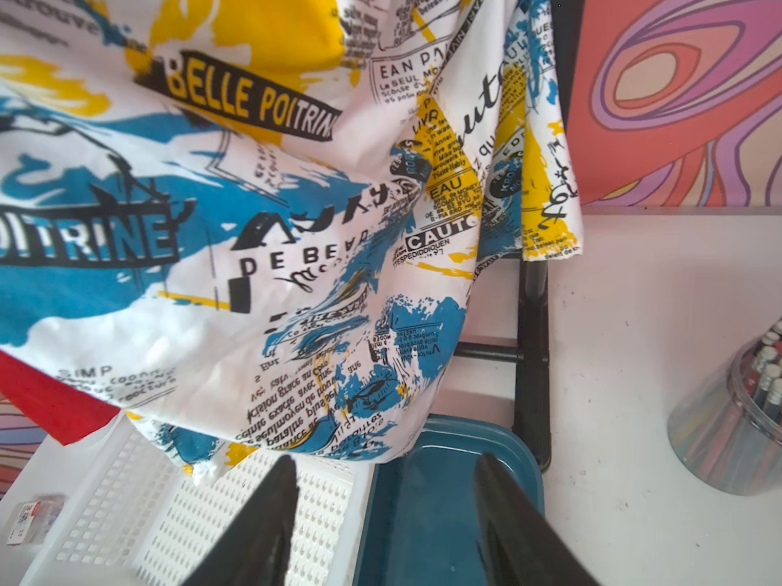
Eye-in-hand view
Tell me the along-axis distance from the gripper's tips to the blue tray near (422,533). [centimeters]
16.1
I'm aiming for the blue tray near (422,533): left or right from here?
right
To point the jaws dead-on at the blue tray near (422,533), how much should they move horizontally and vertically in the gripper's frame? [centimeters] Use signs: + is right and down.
4.1, 31.7
